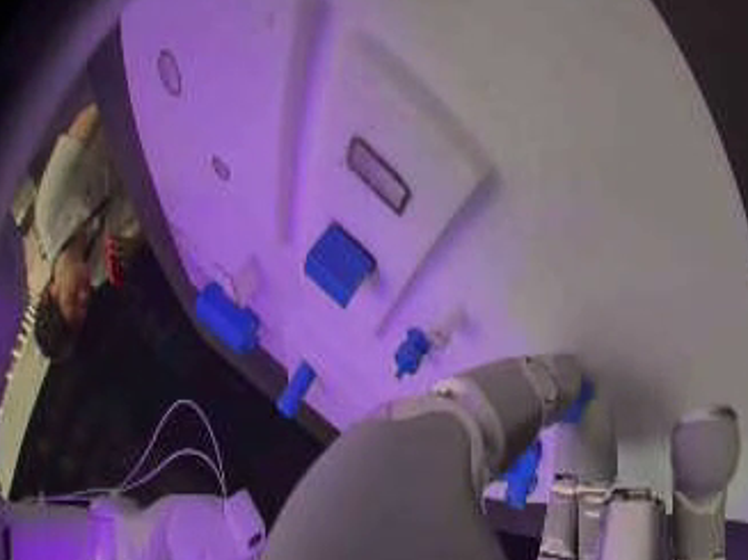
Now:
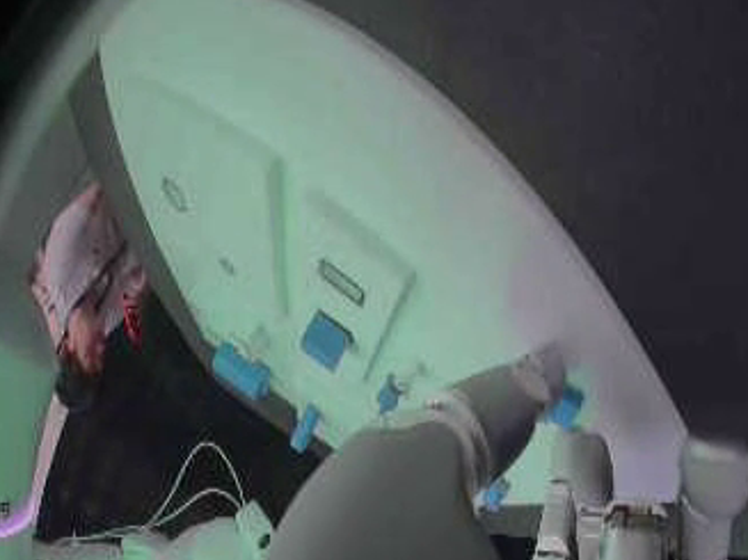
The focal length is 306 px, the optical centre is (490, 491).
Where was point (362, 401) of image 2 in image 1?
[374, 358]
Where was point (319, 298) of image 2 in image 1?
[338, 202]
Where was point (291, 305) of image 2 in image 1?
[296, 222]
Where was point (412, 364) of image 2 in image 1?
[453, 309]
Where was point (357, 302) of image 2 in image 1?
[395, 208]
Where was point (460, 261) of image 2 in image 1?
[567, 165]
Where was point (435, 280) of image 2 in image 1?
[520, 187]
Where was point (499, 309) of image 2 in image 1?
[604, 246]
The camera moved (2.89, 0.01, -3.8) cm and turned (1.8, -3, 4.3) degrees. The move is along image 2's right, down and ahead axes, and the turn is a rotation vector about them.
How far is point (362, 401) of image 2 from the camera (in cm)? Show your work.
Same point in image 1: (374, 358)
Lens distortion: too large to triangulate
Depth by eye ≈ 23.2 cm
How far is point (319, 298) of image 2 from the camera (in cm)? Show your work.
Same point in image 1: (338, 202)
Lens distortion: too large to triangulate
Depth by eye ≈ 13.0 cm
